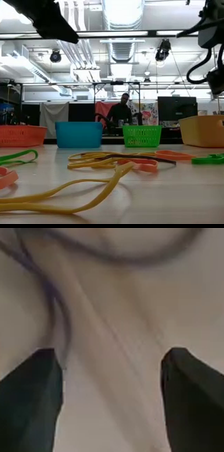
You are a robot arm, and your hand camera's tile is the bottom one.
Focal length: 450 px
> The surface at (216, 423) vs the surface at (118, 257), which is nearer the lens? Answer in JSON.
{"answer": "surface at (216, 423)"}
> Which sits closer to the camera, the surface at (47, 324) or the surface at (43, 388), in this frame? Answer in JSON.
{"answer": "surface at (43, 388)"}
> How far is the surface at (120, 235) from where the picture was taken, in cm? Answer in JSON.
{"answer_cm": 12.0}
